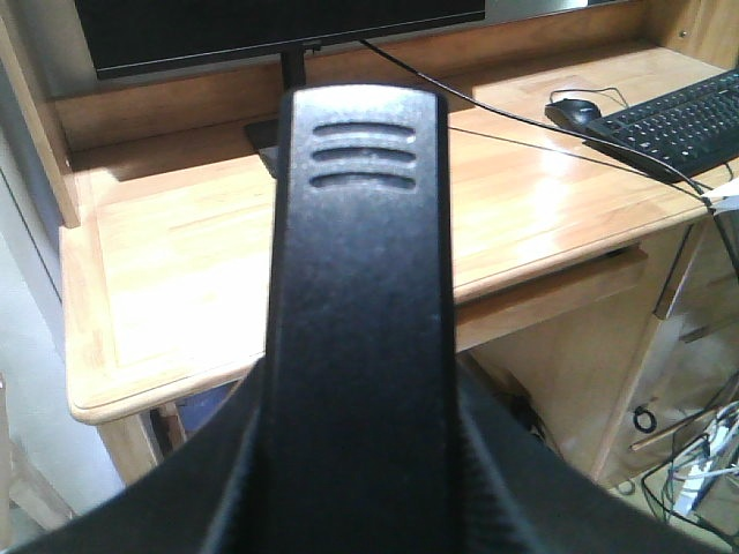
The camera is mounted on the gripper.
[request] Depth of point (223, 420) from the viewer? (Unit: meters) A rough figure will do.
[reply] 0.09 meters.
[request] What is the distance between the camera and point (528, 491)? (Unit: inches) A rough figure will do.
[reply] 3 inches.
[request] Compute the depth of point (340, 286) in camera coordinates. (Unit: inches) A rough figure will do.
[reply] 4 inches.
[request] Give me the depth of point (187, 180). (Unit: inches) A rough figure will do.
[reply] 31 inches.
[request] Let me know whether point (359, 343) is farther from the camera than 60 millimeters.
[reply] Yes.
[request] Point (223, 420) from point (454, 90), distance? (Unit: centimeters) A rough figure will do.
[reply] 100 centimeters.
